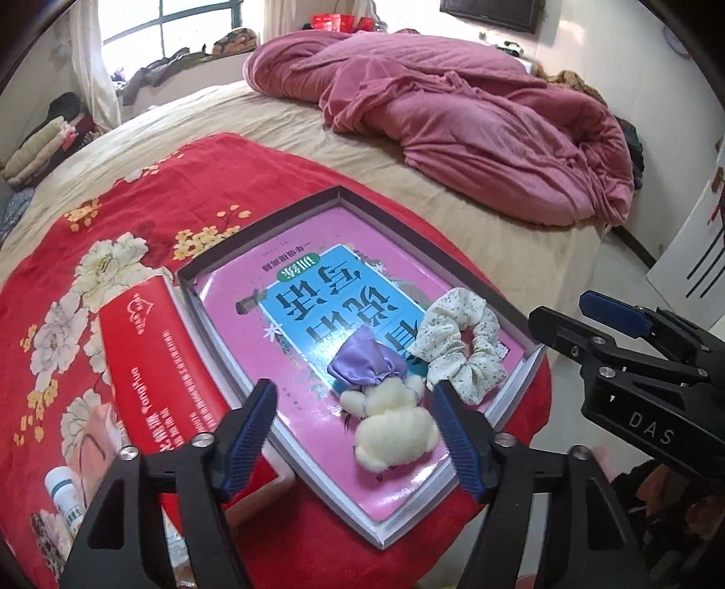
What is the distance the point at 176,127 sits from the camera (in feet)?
2.10

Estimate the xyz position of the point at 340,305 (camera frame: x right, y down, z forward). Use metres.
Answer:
(-0.016, -0.005, 0.263)

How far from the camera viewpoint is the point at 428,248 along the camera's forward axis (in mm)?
282

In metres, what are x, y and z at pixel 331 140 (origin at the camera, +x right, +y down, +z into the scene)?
(-0.056, -0.363, 0.517)

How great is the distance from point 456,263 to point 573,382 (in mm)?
851

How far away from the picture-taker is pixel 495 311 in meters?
0.25

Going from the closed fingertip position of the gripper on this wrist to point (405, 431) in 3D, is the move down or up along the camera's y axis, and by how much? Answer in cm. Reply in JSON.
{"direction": "down", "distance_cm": 4.2}

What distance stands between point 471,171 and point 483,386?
0.32 metres

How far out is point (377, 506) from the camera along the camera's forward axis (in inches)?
6.52

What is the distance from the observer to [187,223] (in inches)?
13.15

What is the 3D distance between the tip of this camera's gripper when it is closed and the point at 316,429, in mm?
94

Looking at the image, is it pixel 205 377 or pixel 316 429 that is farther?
pixel 316 429

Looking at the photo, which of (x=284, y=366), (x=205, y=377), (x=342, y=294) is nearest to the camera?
(x=205, y=377)

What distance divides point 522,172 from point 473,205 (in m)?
0.11

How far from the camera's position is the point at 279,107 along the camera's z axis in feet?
2.22

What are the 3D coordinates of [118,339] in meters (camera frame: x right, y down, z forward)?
(-0.163, 0.020, 0.139)

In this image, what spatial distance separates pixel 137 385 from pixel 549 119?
30.64 inches

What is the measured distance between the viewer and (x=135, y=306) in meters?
0.16

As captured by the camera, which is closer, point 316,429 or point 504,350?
point 316,429

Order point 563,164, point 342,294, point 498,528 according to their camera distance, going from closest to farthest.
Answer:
point 498,528
point 342,294
point 563,164

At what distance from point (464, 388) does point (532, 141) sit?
1.578ft

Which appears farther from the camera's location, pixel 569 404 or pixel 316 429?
pixel 569 404

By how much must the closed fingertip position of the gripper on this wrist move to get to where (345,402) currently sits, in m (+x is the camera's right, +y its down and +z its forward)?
(-0.009, 0.029, 0.059)

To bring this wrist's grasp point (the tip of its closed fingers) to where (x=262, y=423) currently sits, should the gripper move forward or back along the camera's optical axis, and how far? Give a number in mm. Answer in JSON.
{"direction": "back", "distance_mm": 35}

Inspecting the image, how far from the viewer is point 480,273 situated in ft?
0.96

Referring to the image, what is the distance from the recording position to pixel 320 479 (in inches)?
6.98

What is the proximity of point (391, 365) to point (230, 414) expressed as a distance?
132mm
